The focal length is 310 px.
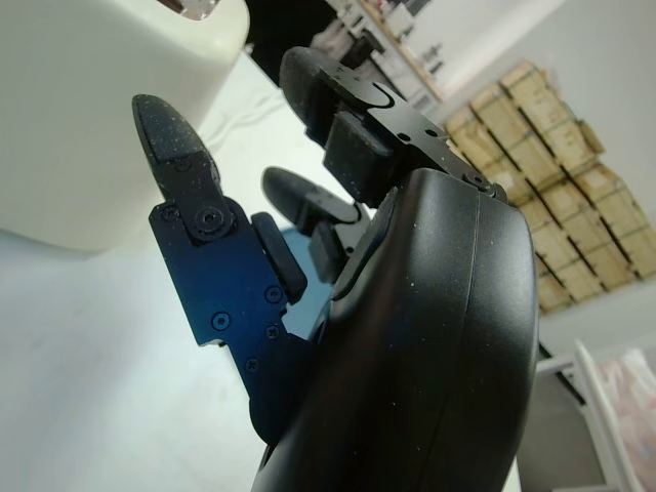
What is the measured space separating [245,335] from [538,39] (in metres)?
2.595

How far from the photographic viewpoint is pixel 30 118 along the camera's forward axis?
0.390 ft

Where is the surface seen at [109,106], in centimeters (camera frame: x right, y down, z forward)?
(-8.3, -5.3, 12.0)

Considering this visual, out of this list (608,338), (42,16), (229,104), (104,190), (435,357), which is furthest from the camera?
(608,338)

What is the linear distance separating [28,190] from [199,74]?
0.101m

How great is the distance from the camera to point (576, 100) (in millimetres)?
1951

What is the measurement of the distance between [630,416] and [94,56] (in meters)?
1.374

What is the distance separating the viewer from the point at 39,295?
6.41 inches

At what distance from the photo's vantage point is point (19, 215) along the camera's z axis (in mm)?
150

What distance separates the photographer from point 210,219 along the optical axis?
7.2 centimetres

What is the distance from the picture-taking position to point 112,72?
111 millimetres

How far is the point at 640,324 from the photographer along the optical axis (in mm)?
2198

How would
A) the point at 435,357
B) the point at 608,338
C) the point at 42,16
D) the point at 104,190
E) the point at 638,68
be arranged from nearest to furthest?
1. the point at 435,357
2. the point at 42,16
3. the point at 104,190
4. the point at 638,68
5. the point at 608,338

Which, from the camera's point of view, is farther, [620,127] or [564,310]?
[564,310]

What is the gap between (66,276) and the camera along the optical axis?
17.5cm

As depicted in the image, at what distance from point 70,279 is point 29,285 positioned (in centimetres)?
1.8

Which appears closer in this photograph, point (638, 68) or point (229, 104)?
point (229, 104)

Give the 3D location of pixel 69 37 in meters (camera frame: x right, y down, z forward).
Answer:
(-0.085, -0.069, 0.102)

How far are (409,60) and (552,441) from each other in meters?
2.507

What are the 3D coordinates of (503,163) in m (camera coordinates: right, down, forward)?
(1.209, -0.516, 2.022)

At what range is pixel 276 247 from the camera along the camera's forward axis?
2.96 inches

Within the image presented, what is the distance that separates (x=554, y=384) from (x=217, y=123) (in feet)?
9.698

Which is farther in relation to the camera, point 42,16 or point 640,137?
point 640,137
